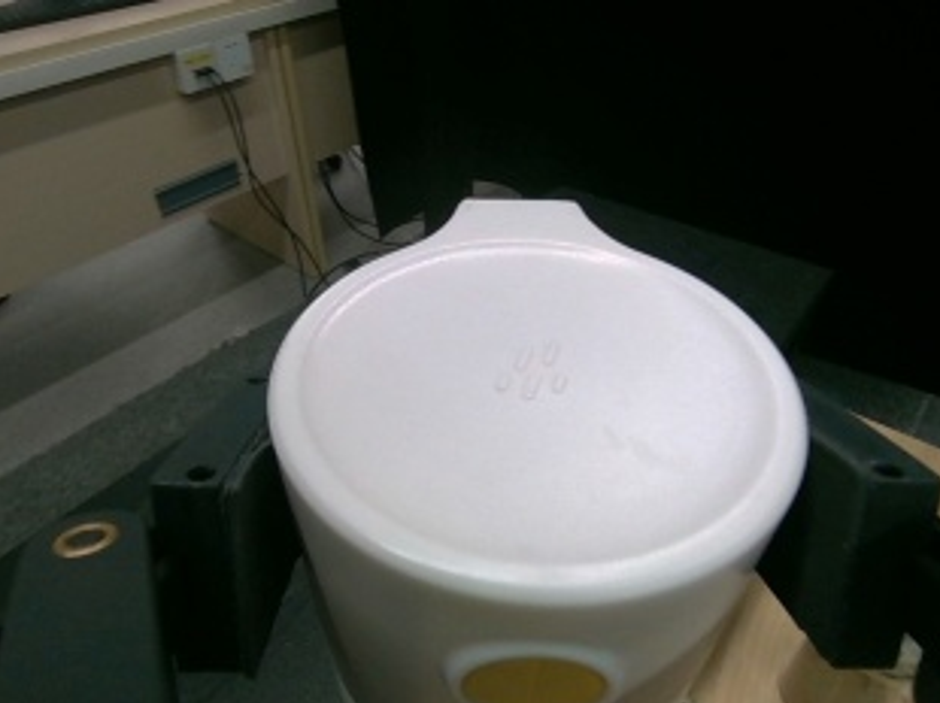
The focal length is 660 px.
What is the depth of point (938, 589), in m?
0.068
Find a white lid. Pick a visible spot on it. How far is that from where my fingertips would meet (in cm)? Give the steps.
Where the fingertips would meet: pixel (498, 410), depth ≈ 11.4 cm
White lid: pixel (538, 416), depth ≈ 7.5 cm
Forward = object depth - fingertip depth = 7.5 - 11.4 = -3.9 cm
Right of the fingertips ≈ 0.1 cm
Down from the fingertips ≈ -0.2 cm
Distance = √(forward² + right² + down²) = √((-3.9)² + 0.1² + (-0.2)²) = 3.9 cm
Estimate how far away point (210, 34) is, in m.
1.397
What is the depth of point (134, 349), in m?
1.777
